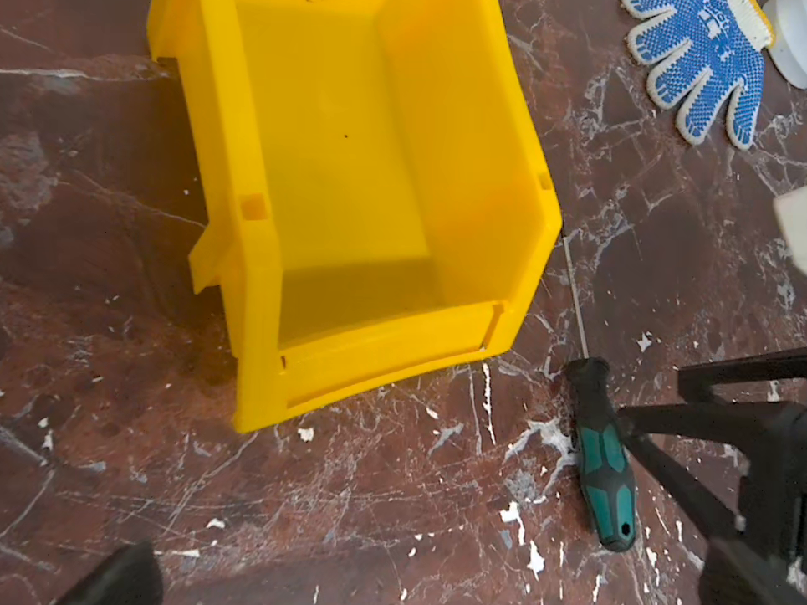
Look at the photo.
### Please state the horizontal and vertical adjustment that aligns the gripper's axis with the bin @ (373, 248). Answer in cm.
2.5cm left; 2.5cm down

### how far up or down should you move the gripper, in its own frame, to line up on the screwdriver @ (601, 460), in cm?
11.8cm down

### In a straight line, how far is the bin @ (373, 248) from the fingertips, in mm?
174mm

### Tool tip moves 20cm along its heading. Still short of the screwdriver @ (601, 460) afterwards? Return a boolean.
false

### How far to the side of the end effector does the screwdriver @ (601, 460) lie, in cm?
8.5cm right

